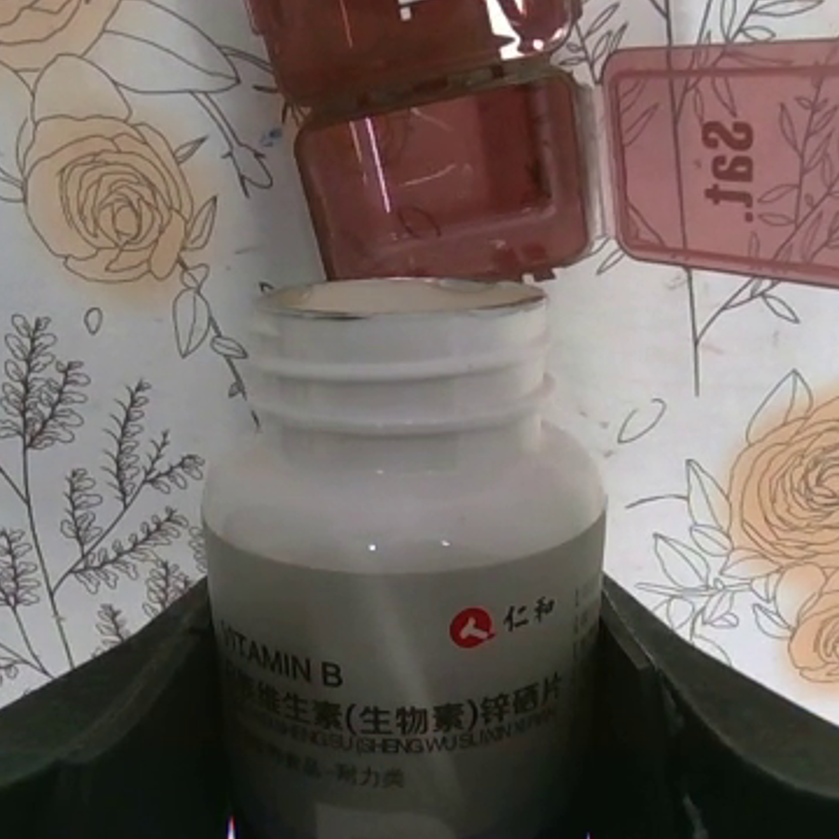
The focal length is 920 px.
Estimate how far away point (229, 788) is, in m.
0.12
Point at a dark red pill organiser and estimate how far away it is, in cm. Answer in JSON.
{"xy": [413, 15], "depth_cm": 11.1}
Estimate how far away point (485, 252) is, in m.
0.13
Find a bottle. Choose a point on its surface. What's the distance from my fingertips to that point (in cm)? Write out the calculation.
Where the fingertips would meet: at (414, 585), depth ≈ 14.9 cm
Bottle: at (404, 532), depth ≈ 9.4 cm
Forward = object depth - fingertip depth = 9.4 - 14.9 = -5.5 cm
Right of the fingertips ≈ -0.1 cm
Down from the fingertips ≈ -1.2 cm
Distance = sqrt(forward^2 + right^2 + down^2) = sqrt((-5.5)^2 + (-0.1)^2 + (-1.2)^2) = 5.6 cm
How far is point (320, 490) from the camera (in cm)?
9.8
